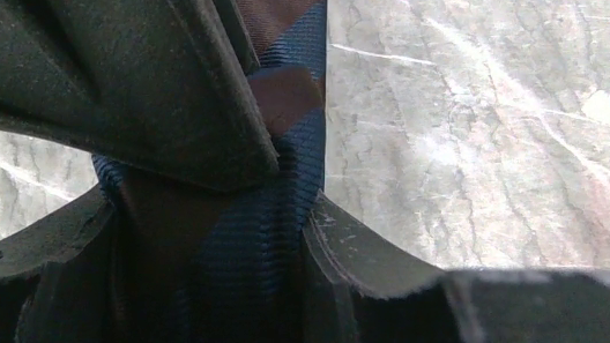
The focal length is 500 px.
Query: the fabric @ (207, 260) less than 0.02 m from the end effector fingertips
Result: no
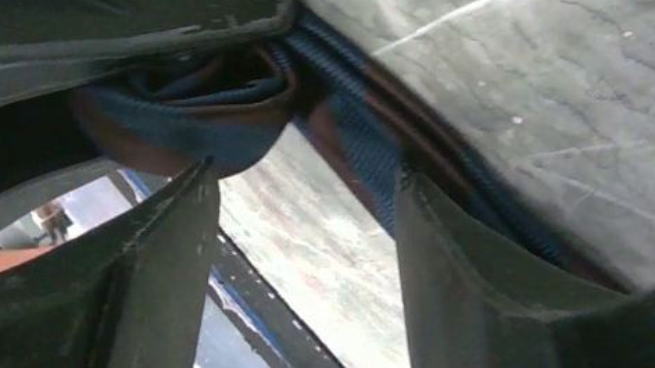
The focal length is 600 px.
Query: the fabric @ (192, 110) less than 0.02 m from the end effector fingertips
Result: no
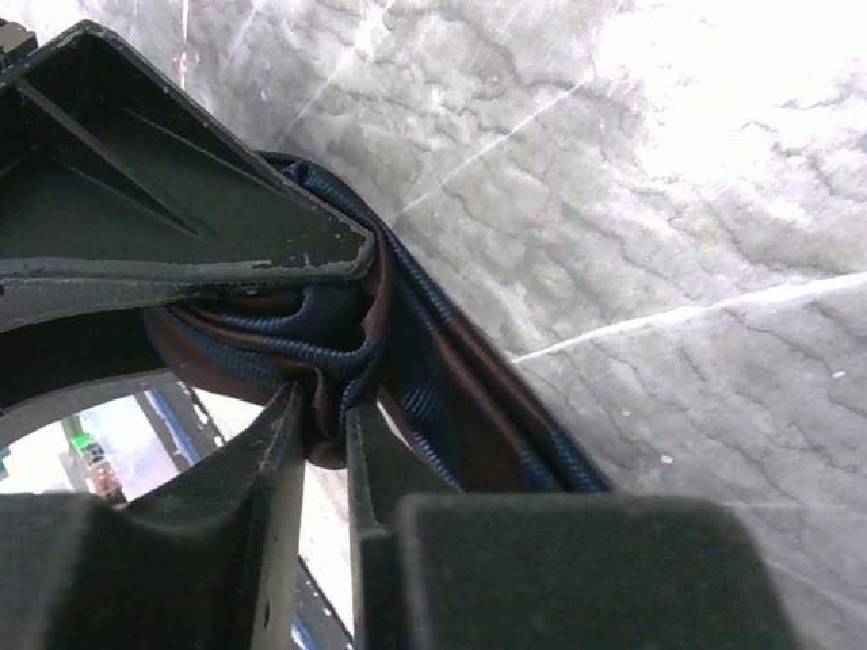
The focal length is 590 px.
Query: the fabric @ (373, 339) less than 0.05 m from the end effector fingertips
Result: yes
